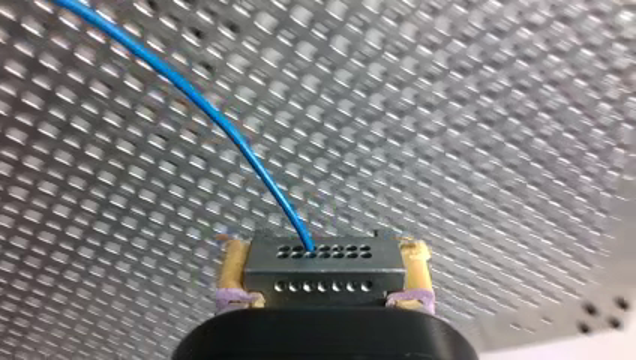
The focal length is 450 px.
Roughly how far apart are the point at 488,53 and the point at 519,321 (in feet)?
0.89

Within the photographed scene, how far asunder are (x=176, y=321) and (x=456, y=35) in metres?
0.31

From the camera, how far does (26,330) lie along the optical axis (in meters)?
0.37

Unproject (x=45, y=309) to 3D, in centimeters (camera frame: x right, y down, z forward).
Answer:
(-21.8, 9.3, 36.0)

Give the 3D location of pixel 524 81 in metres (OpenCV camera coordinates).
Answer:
(0.127, -0.069, 0.282)

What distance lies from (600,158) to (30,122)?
0.38 m

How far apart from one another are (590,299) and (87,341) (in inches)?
17.61

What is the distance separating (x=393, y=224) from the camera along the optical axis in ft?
1.12

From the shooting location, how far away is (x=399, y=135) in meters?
0.30

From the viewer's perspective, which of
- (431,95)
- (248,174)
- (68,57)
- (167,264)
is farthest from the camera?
(167,264)

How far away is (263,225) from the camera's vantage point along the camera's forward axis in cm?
33.1

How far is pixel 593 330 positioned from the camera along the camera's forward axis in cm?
44.3

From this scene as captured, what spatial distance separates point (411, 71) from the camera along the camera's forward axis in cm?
27.2

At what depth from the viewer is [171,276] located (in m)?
0.35

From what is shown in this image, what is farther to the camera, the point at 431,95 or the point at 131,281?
the point at 131,281

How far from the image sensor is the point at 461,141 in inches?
11.96

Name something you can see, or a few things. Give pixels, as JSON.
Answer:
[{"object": "connector", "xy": [326, 270]}, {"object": "blue cable", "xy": [227, 126]}]

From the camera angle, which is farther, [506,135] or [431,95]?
[506,135]
